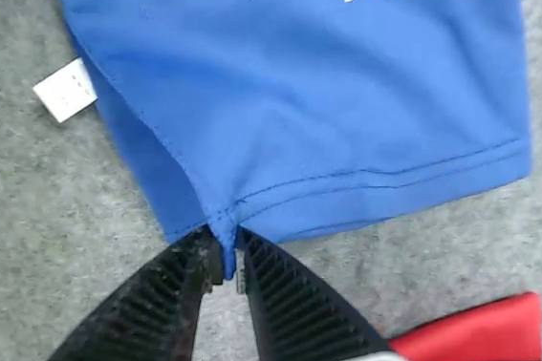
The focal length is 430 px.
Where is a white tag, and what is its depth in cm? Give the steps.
Location: (64, 89)
Edge pixels: (45, 106), (89, 77)
Size in the image = √((89 − 45)² + (106 − 77)²) = 53 px
True size ≈ 1.7 cm
Depth = focal length × true size / size in the image = 430 × 1.7 / 53 = 13.8 cm
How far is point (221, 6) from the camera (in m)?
0.140
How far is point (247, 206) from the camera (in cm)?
15.5
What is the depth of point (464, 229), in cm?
19.7
